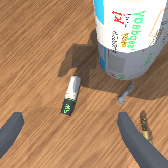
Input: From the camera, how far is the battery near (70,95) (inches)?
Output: 6.1 in
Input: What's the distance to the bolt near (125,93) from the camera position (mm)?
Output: 152 mm
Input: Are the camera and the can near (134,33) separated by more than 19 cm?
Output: No
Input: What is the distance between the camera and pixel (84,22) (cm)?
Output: 20.8 cm
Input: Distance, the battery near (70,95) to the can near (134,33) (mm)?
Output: 100 mm
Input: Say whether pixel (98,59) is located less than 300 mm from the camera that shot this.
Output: Yes
